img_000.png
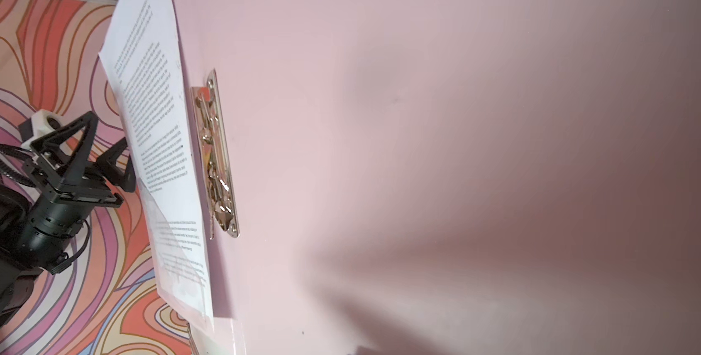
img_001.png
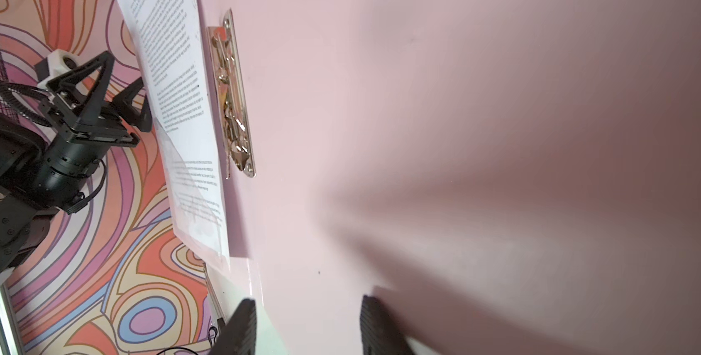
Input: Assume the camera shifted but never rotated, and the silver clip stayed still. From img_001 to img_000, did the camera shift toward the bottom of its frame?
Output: no
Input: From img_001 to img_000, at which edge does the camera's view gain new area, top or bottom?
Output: top
